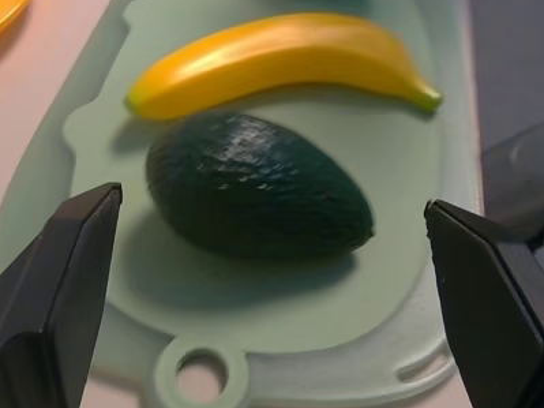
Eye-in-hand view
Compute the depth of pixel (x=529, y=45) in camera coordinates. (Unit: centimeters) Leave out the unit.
140.7
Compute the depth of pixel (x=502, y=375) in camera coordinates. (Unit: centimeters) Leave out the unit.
9.3
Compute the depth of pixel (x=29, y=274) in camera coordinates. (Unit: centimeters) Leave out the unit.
8.6
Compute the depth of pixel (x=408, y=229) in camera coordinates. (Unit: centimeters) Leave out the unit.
24.3
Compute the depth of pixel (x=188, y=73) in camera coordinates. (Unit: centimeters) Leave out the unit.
25.9
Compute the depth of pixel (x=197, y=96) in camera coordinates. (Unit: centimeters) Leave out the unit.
26.4
